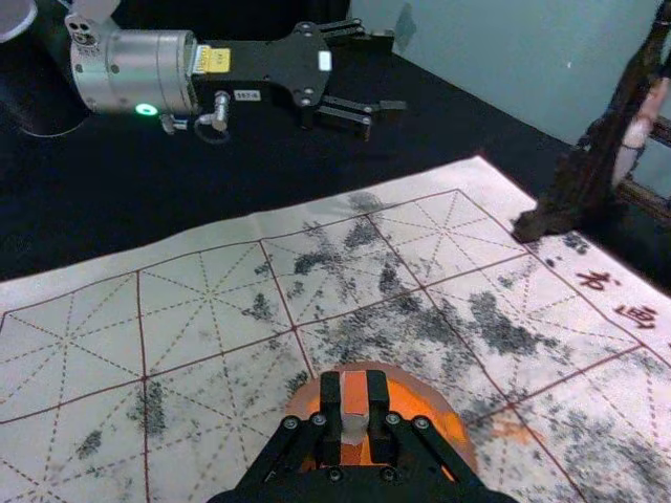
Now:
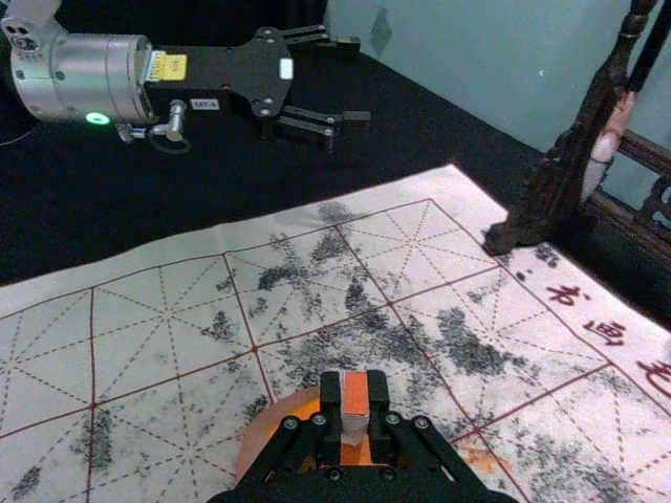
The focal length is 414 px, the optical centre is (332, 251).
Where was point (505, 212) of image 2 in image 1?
[533, 201]
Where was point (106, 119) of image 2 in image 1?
[154, 110]
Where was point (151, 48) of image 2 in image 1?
[196, 43]
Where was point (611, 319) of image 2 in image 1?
[642, 303]
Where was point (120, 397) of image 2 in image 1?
[169, 371]
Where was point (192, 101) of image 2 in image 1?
[235, 92]
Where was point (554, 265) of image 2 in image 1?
[583, 252]
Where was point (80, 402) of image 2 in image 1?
[132, 375]
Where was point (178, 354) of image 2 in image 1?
[221, 332]
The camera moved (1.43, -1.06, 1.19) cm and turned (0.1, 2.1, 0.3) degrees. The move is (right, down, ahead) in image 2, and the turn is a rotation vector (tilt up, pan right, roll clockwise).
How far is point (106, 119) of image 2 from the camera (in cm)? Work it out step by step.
Same point in image 1: (154, 110)
Lens distortion: small
Without the rotation = (154, 110) rotated by (-0.1, -2.1, -0.3) degrees = (135, 109)
Shift in x = 135 − 106 = 29 px
Pixels from centre = 135 − 332 = -197 px
Depth = (focal length × move right − pixels from centre × move ahead) / shift = (414 × 1.43 − (-197) × 1.19) / 29 = (592.02 − (-234.43)) / 29 = 826.45 / 29 = 28.5 cm
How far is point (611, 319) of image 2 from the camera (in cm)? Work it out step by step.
Same point in image 1: (642, 303)
Lens distortion: small
Without the rotation = (642, 303) rotated by (-0.1, -2.1, -0.3) degrees = (619, 301)
Shift in y = 301 − 319 = -18 px
Pixels from centre = 301 − 251 = 50 px
Depth = (focal length × move down − pixels from centre × move ahead) / shift = (414 × (-1.06) − 50 × 1.19) / (-18) = (-438.84 − 59.5) / (-18) = -498.34 / (-18) = 27.7 cm
